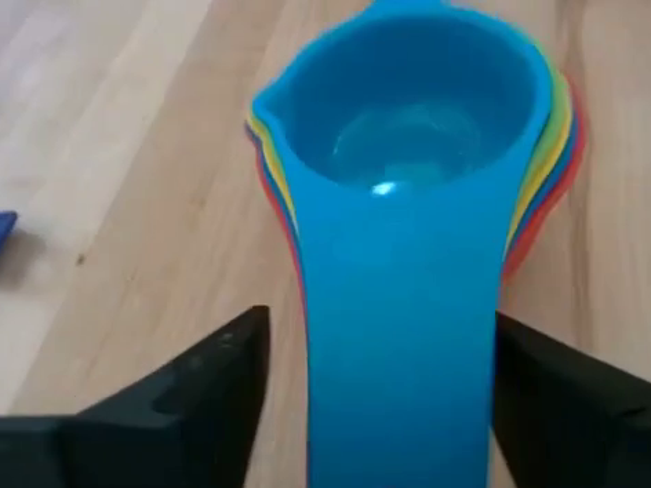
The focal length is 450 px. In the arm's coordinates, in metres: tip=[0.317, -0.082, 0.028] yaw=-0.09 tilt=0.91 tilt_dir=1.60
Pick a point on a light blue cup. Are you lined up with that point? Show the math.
Light blue cup: at (403, 110)
Going straight down, the gripper lands at: (363, 330)
Gap right in the picture: about 0.016 m
Gap up in the picture: about 0.066 m
Picture right, in the arm's axes = (cos(yaw), sin(yaw)) = (cos(-0.09), sin(-0.09)) = (0.996, -0.090)
Picture up, in the arm's axes = (-sin(yaw), cos(yaw)) = (0.090, 0.996)
Move = gap right * picture right + gap up * picture up = 0.016 * (0.996, -0.090) + 0.066 * (0.090, 0.996) = (0.022, 0.064) m
New position = tip + move = (0.317, -0.082) + (0.022, 0.064) = (0.339, -0.018) m
Distance to move = sqrt(0.022^2 + 0.064^2) = 0.068 m
Lined up (within 0.02 m)? 0.068 >= 0.02, so no
